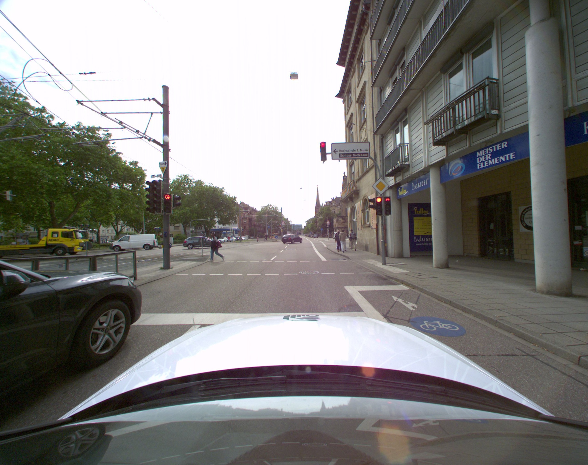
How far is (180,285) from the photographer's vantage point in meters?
6.54

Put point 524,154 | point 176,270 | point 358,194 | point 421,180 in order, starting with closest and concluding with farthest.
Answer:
point 524,154, point 176,270, point 421,180, point 358,194

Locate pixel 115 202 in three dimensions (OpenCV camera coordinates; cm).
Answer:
(-2481, -386, 2991)

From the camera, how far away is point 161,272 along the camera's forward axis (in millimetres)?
8694

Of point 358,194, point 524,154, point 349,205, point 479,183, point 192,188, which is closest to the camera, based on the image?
point 524,154

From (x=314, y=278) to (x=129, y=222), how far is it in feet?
279

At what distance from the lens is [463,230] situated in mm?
12081

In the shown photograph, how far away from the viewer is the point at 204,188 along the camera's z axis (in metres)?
65.5

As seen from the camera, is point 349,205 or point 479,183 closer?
point 479,183

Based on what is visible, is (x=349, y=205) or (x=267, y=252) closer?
(x=267, y=252)

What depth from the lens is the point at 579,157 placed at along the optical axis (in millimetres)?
6974

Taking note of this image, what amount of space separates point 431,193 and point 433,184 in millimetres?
327

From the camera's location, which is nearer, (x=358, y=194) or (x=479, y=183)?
(x=479, y=183)

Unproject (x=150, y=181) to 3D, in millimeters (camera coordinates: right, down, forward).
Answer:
(-6138, -2043, 9174)

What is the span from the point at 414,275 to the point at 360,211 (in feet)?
35.1

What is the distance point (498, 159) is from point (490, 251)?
6.94 m

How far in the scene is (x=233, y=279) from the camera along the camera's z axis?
7.36 metres

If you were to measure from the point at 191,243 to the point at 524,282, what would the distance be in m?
26.8

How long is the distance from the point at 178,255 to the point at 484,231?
18976 millimetres

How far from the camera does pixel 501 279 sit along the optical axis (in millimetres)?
6048

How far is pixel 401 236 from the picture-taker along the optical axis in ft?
39.4

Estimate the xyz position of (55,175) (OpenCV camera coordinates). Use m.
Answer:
(-27.21, -6.13, 24.63)

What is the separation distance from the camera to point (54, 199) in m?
30.2
